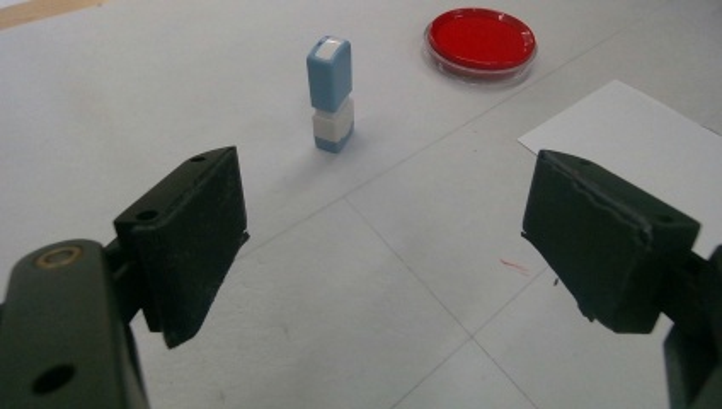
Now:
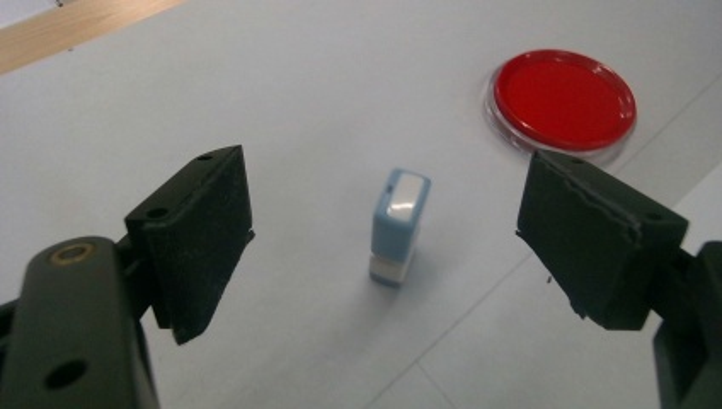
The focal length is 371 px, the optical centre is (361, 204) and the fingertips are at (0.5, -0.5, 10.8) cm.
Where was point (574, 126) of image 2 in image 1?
[489, 54]
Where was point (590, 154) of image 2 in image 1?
[502, 72]
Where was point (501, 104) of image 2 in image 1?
[434, 44]
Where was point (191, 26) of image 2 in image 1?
out of view
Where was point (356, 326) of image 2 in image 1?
[302, 175]
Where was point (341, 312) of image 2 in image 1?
[290, 166]
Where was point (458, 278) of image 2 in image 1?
[385, 149]
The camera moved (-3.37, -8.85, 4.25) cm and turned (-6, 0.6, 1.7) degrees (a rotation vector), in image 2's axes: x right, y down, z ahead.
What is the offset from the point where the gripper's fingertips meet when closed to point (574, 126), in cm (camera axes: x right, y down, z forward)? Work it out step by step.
Same point in image 1: (489, 54)
Lens distortion: small
Corrected for the turn = (489, 54) rotated by (6, -0.6, -1.7) degrees = (486, 3)
Parallax in y = 3 − 126 = -123 px
Pixels from centre = 3 − 204 = -201 px
Depth = (focal length × move down − pixels from centre × move ahead) / parallax = (371 × (-8.85) − (-201) × 4.25) / (-123) = (-3283.35 − (-854.25)) / (-123) = -2429.1 / (-123) = 19.7 cm
Right of the camera = (x − centre x) × depth / focal length = (574 − 361) × 19.7 / 371 = 11.3 cm
Down from the camera = (y − centre y) × depth / focal length = (126 − 204) × 19.7 / 371 = -4.1 cm
From the fingertips = (right, down, depth) − fingertips = (11.3, -4.1, 19.7) − (0.5, -0.5, 10.8) = (10.8, -3.6, 8.9) cm
Would closing now pinch that exact spot? no
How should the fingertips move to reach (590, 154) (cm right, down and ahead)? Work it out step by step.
Same point in image 1: (502, 72)
Lens distortion: small
Corrected for the turn = (502, 72) rotated by (6, -0.6, -1.7) degrees = (499, 23)
Parallax in y = 23 − 154 = -131 px
Pixels from centre = 23 − 204 = -181 px
Depth = (focal length × move down − pixels from centre × move ahead) / parallax = (371 × (-8.85) − (-181) × 4.25) / (-131) = (-3283.35 − (-769.25)) / (-131) = -2514.1 / (-131) = 19.2 cm
Right of the camera = (x − centre x) × depth / focal length = (590 − 361) × 19.2 / 371 = 11.9 cm
Down from the camera = (y − centre y) × depth / focal length = (154 − 204) × 19.2 / 371 = -2.6 cm
From the fingertips = (right, down, depth) − fingertips = (11.9, -2.6, 19.2) − (0.5, -0.5, 10.8) = (11.4, -2.1, 8.4) cm
Would closing now pinch that exact spot? no
